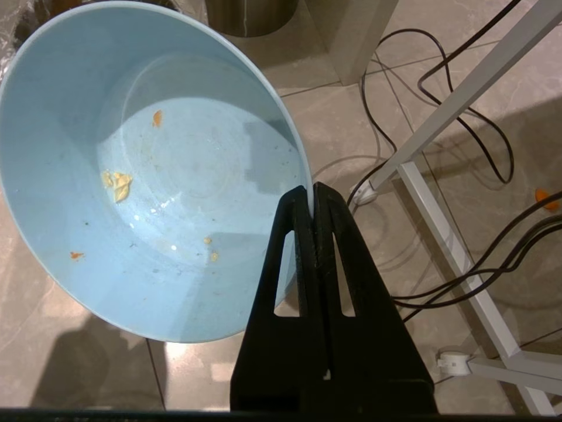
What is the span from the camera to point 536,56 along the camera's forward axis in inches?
34.54

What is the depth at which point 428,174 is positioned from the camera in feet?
2.50

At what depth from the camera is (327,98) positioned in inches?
31.08

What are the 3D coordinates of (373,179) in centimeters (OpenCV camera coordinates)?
(16.6, -5.7, 67.8)

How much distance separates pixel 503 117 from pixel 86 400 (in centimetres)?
96.7

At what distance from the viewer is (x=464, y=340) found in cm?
69.0

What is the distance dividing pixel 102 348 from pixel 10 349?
0.475ft

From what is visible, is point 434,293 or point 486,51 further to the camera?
point 486,51

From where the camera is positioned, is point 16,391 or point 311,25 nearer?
point 16,391

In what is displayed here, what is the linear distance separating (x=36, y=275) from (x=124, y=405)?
0.870ft

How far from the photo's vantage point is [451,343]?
0.69 m

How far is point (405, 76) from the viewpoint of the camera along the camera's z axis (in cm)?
82.1

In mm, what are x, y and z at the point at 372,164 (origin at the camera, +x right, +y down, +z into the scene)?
(184, -93, 756)

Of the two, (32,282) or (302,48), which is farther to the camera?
(302,48)

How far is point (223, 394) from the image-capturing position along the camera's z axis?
0.62m

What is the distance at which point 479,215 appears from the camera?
29.67 inches

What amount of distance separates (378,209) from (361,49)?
0.30 m

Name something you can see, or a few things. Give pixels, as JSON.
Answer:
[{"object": "light-blue bowl", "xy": [150, 176]}]
